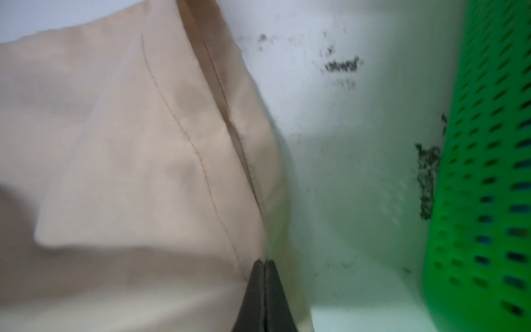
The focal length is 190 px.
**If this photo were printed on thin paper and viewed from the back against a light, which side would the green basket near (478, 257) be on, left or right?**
left

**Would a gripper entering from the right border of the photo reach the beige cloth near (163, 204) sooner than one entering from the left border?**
no

